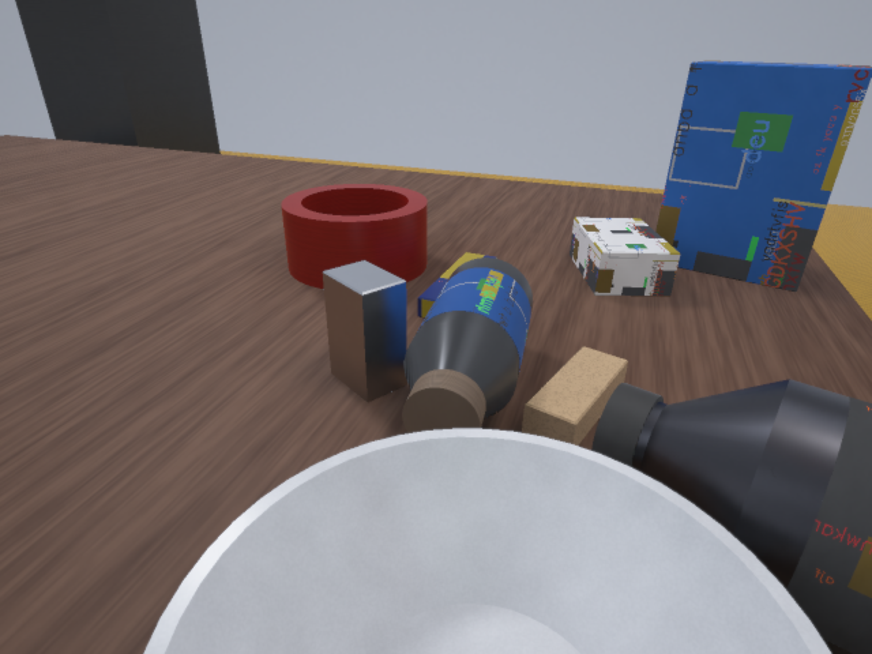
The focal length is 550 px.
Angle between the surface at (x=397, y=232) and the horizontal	90 degrees
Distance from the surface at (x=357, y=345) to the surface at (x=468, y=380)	63 millimetres
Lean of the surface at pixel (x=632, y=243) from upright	90 degrees
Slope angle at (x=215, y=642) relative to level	56 degrees
